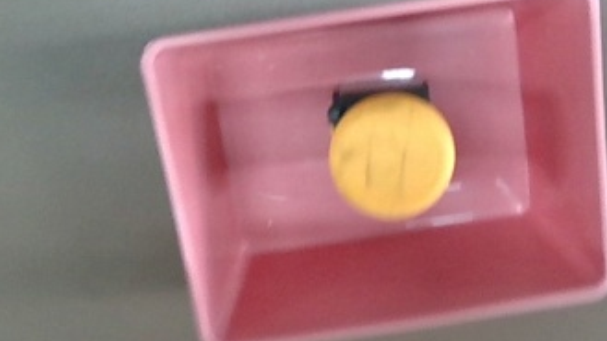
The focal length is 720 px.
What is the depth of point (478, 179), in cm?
30.5
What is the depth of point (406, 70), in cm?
29.3
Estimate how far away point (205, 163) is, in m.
0.267
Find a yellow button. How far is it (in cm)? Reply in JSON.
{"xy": [393, 157], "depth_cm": 21.9}
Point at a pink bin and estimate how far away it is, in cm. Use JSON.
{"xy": [286, 268], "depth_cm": 29.2}
